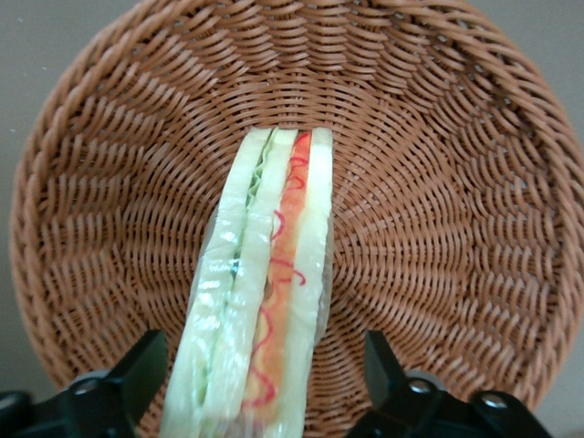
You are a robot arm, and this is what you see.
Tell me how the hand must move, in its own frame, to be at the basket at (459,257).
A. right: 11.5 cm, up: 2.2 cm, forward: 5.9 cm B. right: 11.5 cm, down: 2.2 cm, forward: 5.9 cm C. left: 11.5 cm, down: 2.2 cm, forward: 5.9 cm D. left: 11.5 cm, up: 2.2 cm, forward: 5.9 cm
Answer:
A
